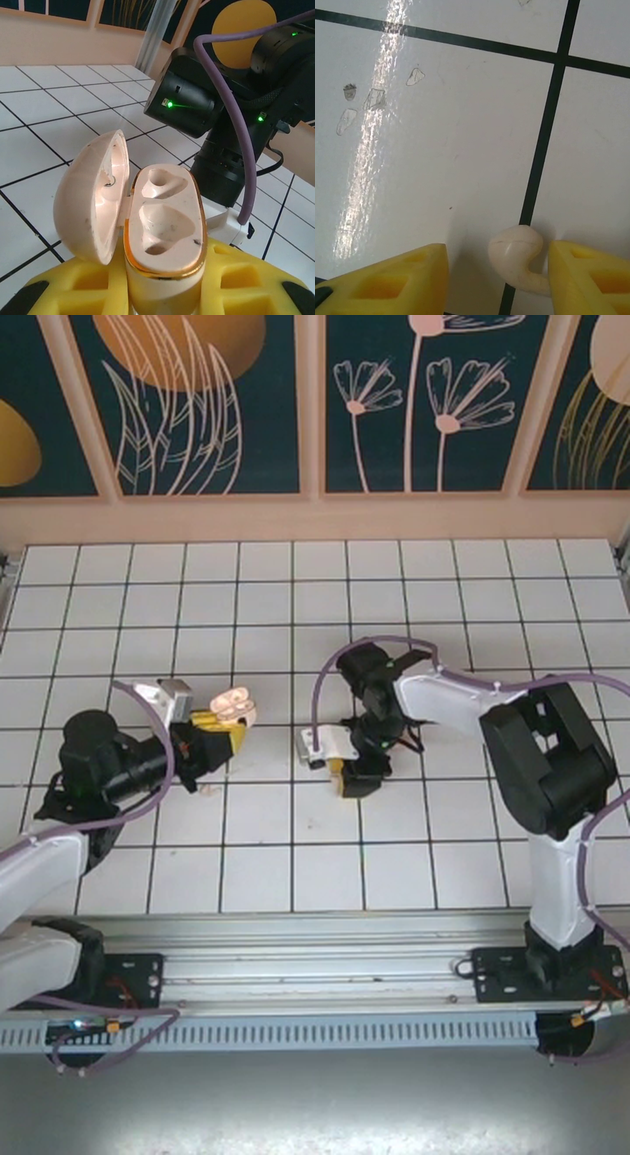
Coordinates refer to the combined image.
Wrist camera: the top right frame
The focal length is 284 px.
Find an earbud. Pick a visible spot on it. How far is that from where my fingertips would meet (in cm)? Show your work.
Where the fingertips would meet: at (496, 256), depth ~ 9.3 cm
Earbud: at (515, 252), depth ~ 9.4 cm
Forward = object depth - fingertip depth = 9.4 - 9.3 = 0.1 cm
Right of the fingertips ~ 0.6 cm
Down from the fingertips ~ -0.1 cm
Distance = sqrt(forward**2 + right**2 + down**2) = sqrt(0.1**2 + 0.6**2 + (-0.1)**2) = 0.6 cm
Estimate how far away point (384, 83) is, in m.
0.10
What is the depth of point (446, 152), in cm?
10.2
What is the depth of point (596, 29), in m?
0.10
